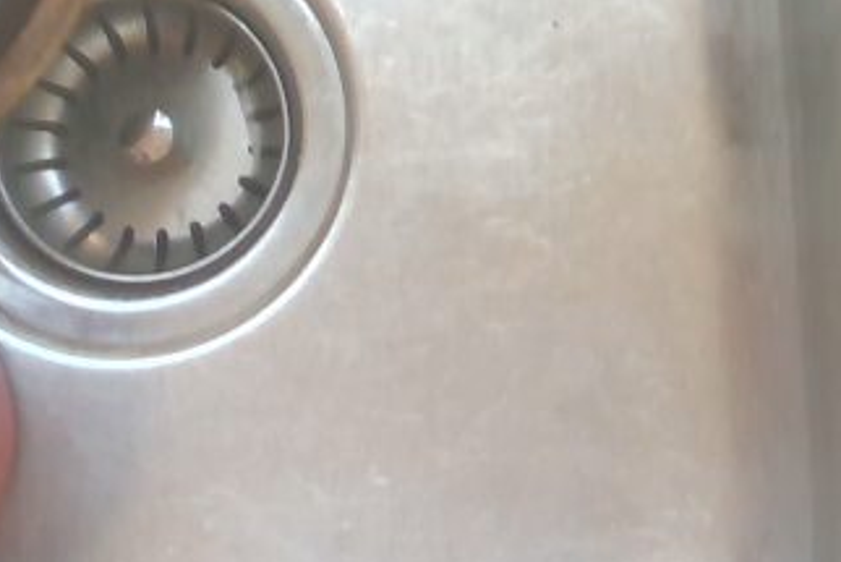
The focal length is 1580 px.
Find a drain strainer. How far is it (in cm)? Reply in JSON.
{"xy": [142, 163], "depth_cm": 42.0}
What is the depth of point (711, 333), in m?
0.420
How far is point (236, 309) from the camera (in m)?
0.417
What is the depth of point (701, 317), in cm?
42.0
